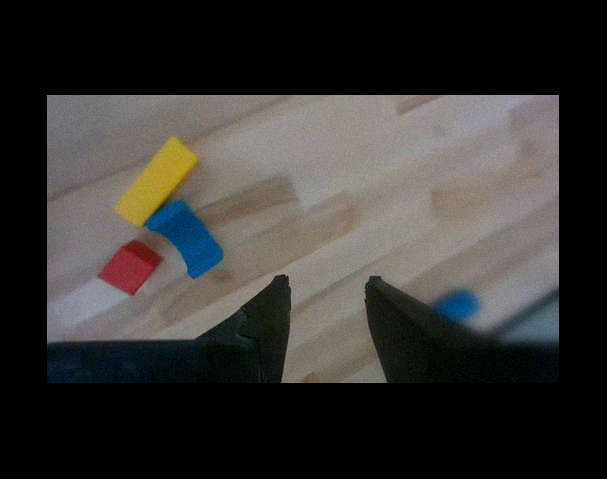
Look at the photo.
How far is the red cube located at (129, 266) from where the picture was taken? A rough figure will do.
8 inches
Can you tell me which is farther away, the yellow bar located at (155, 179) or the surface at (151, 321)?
The surface at (151, 321)
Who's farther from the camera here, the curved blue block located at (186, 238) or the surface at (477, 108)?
The surface at (477, 108)
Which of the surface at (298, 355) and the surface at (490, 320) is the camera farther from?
The surface at (490, 320)
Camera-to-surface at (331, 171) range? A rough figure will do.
10 inches
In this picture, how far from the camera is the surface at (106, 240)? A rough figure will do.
9 inches
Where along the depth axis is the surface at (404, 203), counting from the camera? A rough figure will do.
11 inches
